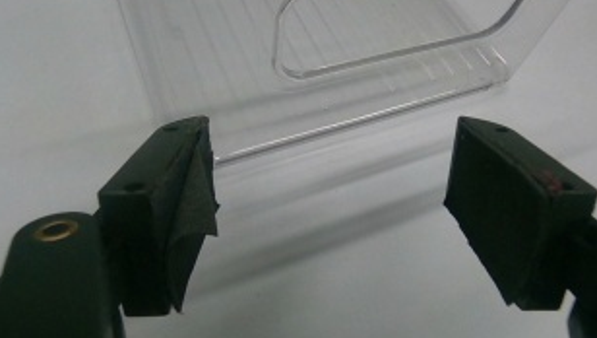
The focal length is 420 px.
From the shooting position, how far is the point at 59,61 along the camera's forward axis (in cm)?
17.0

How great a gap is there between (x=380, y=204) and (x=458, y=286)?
0.04m

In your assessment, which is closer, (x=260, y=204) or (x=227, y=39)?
(x=260, y=204)

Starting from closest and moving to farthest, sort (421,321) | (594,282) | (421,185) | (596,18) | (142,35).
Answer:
1. (594,282)
2. (421,321)
3. (421,185)
4. (142,35)
5. (596,18)

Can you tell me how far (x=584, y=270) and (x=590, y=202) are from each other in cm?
1.2

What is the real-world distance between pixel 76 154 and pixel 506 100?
17.7 centimetres

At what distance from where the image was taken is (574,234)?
0.07 metres

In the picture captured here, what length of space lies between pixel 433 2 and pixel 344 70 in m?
0.07

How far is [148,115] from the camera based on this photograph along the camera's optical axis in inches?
6.30

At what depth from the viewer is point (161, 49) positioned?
0.582 feet

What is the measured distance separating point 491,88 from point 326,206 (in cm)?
10.0

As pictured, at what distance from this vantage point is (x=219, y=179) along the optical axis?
5.94 inches

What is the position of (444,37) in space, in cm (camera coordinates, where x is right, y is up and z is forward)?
(7.1, 6.3, 20.1)

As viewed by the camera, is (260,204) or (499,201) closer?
(499,201)

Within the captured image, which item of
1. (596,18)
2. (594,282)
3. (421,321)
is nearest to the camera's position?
(594,282)

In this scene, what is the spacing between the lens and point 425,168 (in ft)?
0.53

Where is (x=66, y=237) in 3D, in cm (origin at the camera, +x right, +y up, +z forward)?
(-3.8, -1.1, 7.0)

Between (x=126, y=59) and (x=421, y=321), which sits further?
(x=126, y=59)

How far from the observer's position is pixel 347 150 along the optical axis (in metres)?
0.16

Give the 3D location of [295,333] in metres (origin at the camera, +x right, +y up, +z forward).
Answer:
(-0.001, -0.050, 0.127)

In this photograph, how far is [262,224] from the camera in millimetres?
144

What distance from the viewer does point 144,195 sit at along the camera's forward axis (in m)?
0.07

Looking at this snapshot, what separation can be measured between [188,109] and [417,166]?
0.09m
